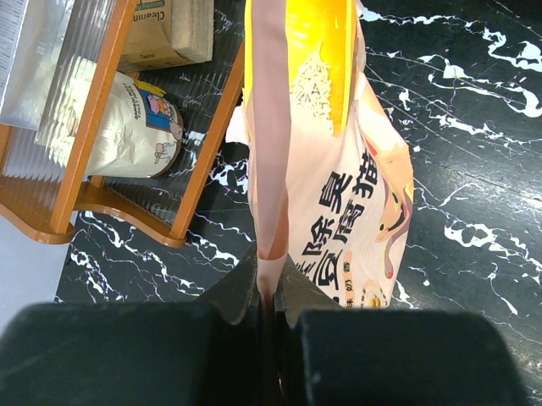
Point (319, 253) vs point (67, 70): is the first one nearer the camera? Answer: yes
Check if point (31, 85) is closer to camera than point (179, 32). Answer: yes
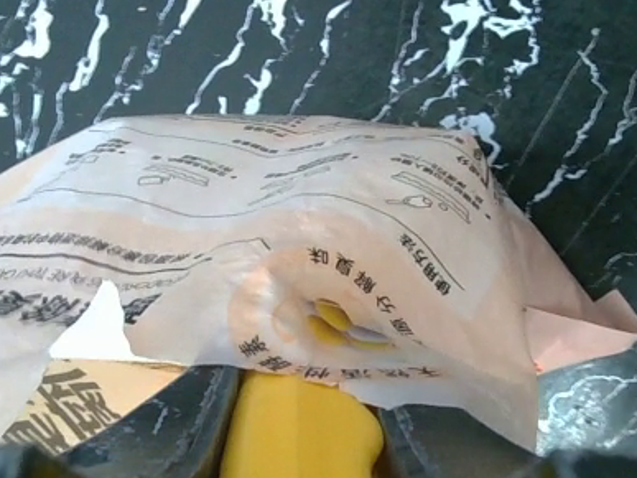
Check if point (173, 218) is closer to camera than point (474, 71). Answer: yes
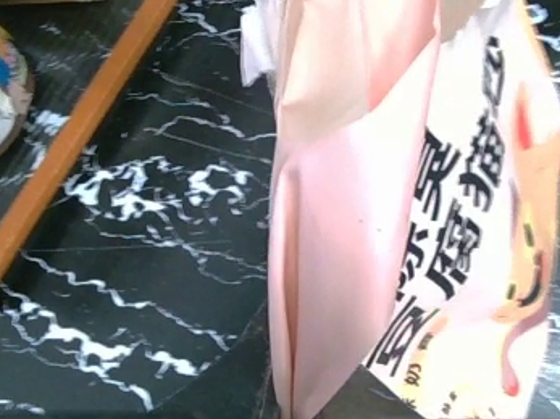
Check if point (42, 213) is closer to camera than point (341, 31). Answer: no
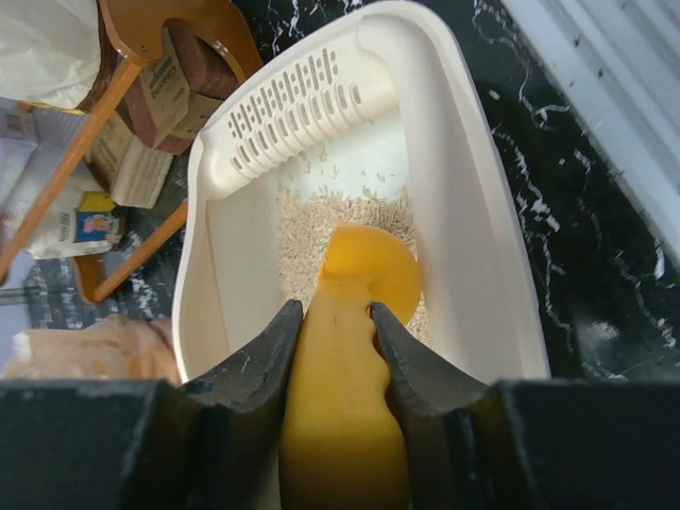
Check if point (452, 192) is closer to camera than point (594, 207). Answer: yes
